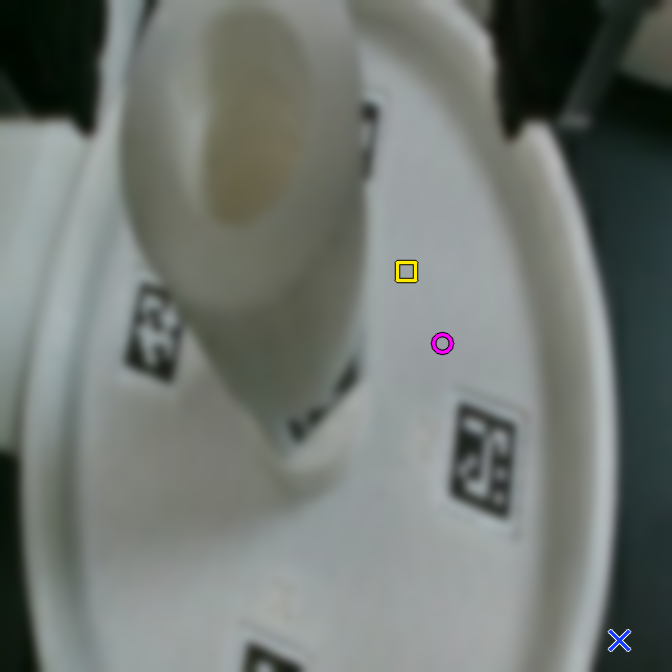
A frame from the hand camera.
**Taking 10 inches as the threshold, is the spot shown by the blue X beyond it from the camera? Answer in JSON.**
{"estimate": false}

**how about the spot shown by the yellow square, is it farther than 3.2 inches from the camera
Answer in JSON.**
{"estimate": true}

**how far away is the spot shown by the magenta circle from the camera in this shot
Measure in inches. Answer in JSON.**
{"estimate_in": 6.8}

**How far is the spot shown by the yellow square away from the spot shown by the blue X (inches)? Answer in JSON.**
{"estimate_in": 4.0}

